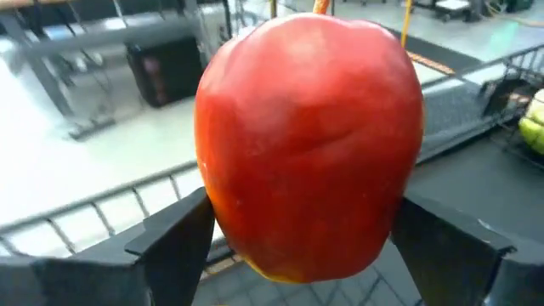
The nearer to the camera, of the spot at pixel x=27, y=95 and the apple at x=310, y=144, is the apple at x=310, y=144.
Along the camera's viewing axis, the spot at pixel x=98, y=191 is 5.1 ft out.
Seen from the camera, the spot at pixel x=503, y=98 lies at a depth of 1.7 ft.
